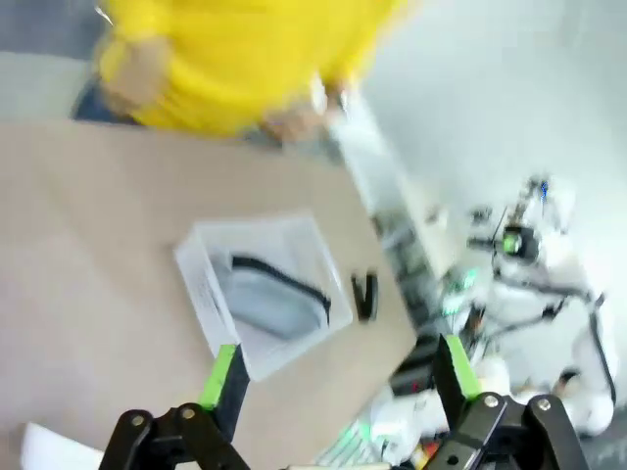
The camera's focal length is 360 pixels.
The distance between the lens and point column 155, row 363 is 0.395 m.
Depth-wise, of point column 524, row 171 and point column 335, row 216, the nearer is point column 335, row 216.
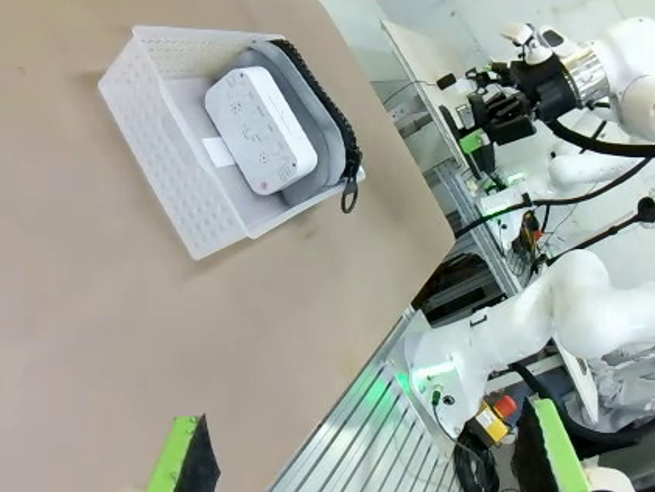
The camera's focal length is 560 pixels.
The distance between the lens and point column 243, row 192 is 0.610 m.
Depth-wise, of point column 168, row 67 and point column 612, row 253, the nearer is point column 168, row 67.
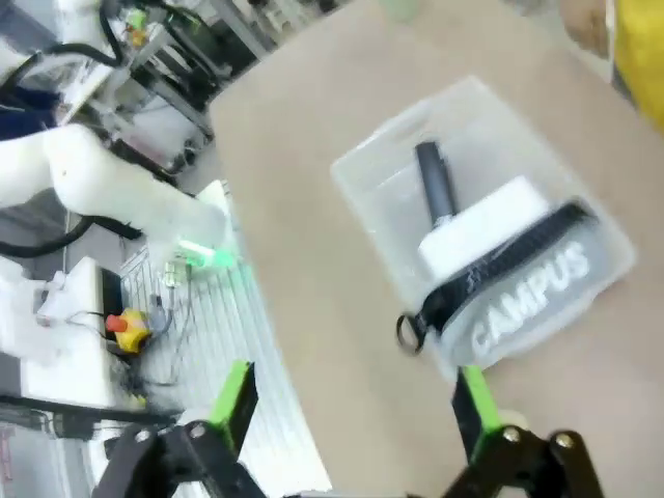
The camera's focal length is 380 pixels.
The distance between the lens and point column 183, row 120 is 2.054 m.
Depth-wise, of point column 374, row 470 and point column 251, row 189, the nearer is point column 374, row 470.
